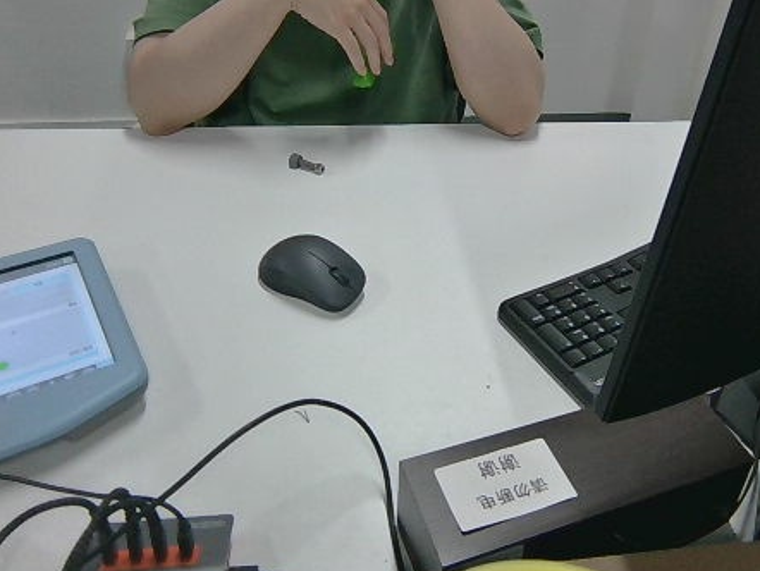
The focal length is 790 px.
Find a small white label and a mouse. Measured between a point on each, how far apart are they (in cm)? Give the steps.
Small white label: pixel (518, 480), depth ~ 50.8 cm
Mouse: pixel (306, 269), depth ~ 73.2 cm
Offset in the image plane ~ 21.7 cm
Depth offset = 73.2 - 50.8 = 22.4 cm
Distance = sqrt(offset in the image plane**2 + depth offset**2) = sqrt(21.7**2 + 22.4**2) = 31.2 cm
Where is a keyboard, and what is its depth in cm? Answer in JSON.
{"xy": [566, 320], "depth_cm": 71.0}
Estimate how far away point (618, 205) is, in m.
0.909
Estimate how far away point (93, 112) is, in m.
2.240
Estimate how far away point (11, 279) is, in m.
0.686
